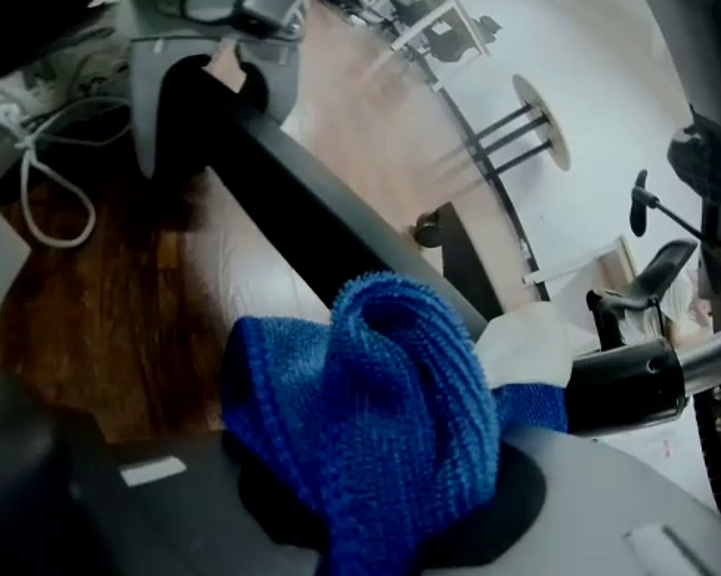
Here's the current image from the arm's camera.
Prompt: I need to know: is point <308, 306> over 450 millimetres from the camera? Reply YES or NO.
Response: NO

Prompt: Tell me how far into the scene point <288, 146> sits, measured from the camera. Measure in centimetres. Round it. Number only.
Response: 10

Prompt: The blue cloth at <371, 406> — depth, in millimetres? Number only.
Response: 57

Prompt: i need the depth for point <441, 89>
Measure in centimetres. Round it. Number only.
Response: 205

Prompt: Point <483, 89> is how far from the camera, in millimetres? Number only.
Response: 1751

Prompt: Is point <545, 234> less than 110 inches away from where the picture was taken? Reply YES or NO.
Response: YES

